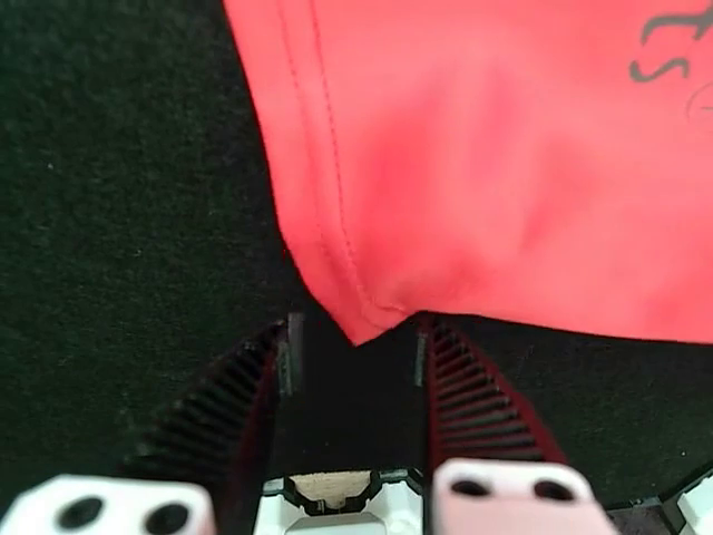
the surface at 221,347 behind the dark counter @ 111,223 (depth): 27 millimeters
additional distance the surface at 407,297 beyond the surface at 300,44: 30 millimeters
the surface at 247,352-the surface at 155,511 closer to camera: the surface at 155,511
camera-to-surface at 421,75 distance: 122 millimeters
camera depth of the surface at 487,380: 106 millimeters
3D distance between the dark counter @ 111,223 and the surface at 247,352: 66 millimeters
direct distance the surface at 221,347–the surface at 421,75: 113 millimeters
